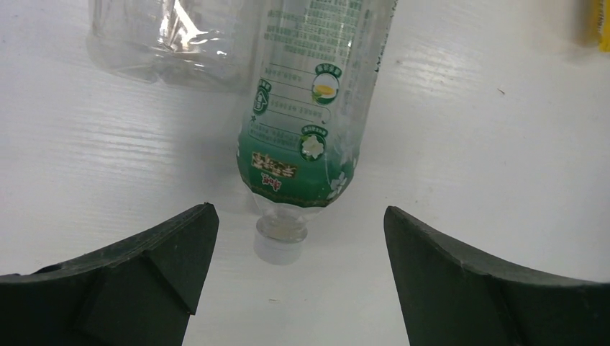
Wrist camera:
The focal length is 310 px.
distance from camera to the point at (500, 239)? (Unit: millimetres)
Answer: 289
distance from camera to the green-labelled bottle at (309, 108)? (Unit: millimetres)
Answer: 136
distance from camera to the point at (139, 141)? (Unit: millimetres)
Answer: 180
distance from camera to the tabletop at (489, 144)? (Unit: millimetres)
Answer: 244
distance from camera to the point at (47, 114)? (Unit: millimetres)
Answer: 163
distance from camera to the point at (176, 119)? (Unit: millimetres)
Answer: 180
